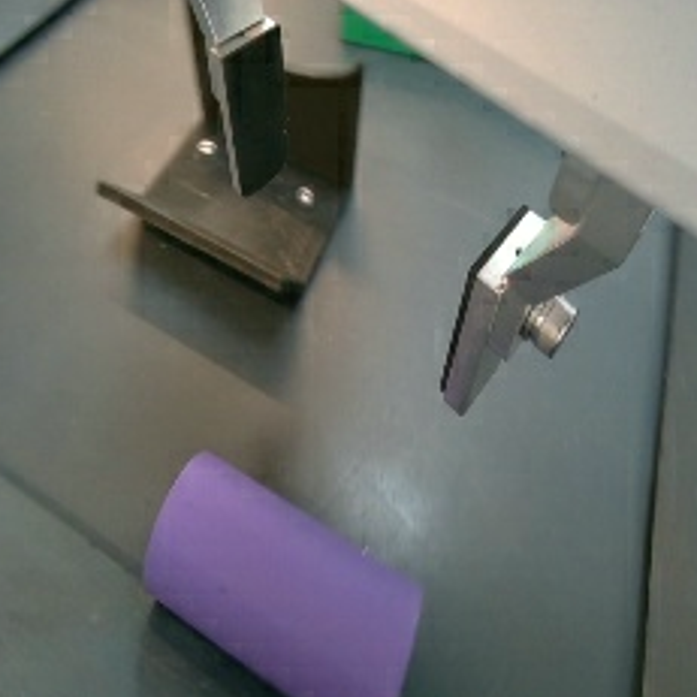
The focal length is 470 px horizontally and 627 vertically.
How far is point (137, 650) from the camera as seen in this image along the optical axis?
0.176m

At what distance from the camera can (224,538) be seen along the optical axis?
17.4cm

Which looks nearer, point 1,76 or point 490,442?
point 490,442

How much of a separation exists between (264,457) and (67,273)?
0.506 feet

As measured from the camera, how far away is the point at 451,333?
11.16 inches

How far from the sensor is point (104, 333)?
0.867 feet

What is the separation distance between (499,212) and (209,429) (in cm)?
22.1

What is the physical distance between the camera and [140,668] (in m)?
0.170

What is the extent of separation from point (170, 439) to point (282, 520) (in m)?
0.091

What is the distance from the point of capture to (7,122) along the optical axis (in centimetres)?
33.1

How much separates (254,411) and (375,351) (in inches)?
2.90

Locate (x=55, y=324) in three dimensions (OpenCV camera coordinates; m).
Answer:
(-0.170, -0.010, 0.264)

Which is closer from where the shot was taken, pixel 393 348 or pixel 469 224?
pixel 393 348

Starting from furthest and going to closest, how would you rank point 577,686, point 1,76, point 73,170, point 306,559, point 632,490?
point 1,76, point 73,170, point 632,490, point 577,686, point 306,559

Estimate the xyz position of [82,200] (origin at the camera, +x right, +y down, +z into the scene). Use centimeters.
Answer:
(-17.7, -7.4, 30.5)

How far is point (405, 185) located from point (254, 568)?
23.2cm

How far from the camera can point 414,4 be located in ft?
0.257

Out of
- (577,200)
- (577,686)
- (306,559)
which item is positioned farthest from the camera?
(577,686)

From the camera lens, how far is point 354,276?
0.971 ft

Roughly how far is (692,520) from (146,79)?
1.349 ft

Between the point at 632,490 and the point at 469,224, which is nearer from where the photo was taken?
the point at 632,490

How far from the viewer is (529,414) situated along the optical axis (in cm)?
26.5

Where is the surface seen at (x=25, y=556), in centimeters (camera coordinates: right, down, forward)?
(-13.4, 6.5, 18.8)
